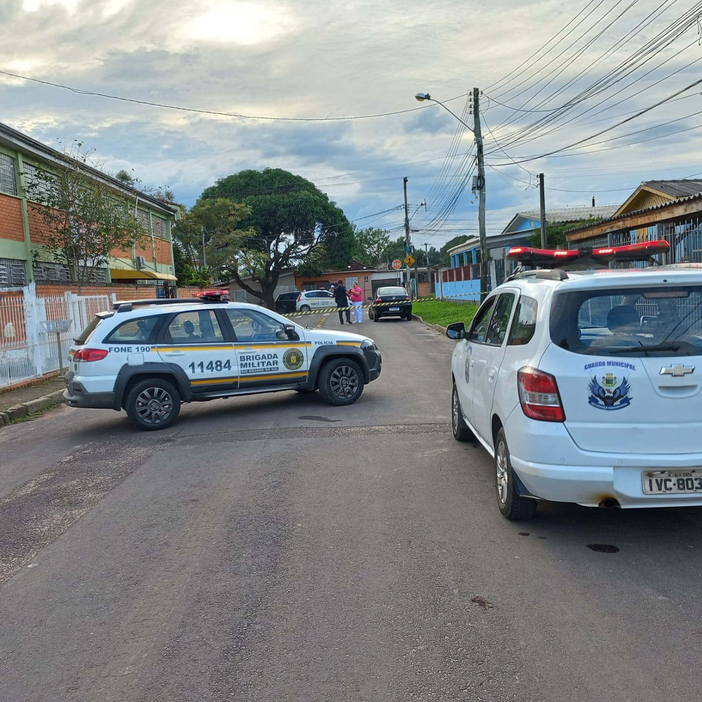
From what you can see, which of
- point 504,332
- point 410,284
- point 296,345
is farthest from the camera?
point 410,284

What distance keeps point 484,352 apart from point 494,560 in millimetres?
2161

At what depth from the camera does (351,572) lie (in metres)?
4.60

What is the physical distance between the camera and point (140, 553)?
16.8 feet

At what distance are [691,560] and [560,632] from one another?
1.38 m

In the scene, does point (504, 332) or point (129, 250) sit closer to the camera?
point (504, 332)

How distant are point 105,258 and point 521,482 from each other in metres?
21.9

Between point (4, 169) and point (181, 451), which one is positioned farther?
point (4, 169)

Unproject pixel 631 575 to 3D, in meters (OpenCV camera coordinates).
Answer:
(1.66, 1.33, 4.43)

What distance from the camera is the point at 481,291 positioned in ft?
88.0

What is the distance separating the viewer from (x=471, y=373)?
6.92 meters

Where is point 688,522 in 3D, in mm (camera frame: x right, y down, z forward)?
(2407, 1224, 5337)

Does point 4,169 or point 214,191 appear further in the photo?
point 214,191

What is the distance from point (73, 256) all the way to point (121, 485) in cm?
1787

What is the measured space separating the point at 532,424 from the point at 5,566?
3.68 meters

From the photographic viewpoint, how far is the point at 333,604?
4158 millimetres

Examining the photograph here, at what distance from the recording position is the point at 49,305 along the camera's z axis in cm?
1639

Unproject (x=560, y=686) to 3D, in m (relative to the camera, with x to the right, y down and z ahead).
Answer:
(0.91, 1.46, 3.25)

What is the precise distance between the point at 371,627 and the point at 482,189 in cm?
2547

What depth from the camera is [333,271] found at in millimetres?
71352

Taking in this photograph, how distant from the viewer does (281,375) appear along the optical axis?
10486mm

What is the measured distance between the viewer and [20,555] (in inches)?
208

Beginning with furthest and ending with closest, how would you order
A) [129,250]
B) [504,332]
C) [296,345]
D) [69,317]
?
[129,250] > [69,317] > [296,345] > [504,332]
